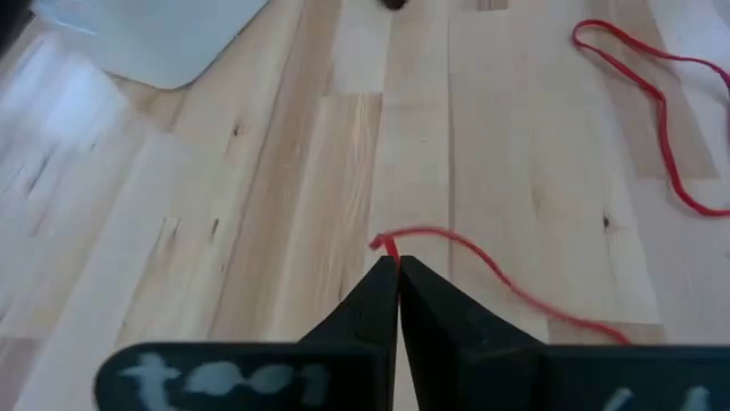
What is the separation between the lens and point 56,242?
0.24m

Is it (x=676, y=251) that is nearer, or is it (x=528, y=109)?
(x=676, y=251)

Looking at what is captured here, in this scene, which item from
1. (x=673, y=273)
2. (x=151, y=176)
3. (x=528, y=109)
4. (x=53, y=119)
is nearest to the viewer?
(x=673, y=273)

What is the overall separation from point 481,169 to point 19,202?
319 mm

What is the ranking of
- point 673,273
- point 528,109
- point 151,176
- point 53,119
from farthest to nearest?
point 53,119, point 151,176, point 528,109, point 673,273

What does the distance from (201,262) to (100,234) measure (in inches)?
3.15

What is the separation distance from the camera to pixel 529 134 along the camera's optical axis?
0.21m

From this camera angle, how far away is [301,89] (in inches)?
10.58

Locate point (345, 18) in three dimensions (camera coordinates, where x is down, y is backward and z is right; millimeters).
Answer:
(-156, -302, -18)

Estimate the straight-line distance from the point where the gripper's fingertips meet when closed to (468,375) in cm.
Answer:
5.3

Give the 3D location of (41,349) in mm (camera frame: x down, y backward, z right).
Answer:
(78, -203, -180)

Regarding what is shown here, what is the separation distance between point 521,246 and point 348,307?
0.451 feet

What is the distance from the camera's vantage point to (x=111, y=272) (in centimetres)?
22.0

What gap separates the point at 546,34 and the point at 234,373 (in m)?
0.29

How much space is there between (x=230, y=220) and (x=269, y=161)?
46mm

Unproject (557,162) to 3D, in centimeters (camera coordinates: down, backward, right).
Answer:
(-2.6, -20.3, 10.5)

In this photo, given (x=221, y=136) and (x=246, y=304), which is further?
(x=221, y=136)

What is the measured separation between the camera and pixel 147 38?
25.8 cm

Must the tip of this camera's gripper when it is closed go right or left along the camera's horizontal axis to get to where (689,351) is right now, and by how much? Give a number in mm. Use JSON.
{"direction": "right", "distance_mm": 22}

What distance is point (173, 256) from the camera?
218mm

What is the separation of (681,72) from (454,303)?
0.799 feet

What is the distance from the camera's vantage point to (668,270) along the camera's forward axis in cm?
16.7

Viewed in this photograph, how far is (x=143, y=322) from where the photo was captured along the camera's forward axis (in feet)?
0.66

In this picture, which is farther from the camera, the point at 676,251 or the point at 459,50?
the point at 459,50

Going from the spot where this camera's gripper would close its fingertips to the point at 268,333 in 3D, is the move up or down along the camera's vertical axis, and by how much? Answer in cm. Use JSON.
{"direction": "down", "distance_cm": 4.4}

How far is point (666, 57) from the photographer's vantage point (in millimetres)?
225

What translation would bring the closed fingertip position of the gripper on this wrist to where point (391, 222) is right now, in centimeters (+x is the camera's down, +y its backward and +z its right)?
(-1.2, -9.4, 0.3)
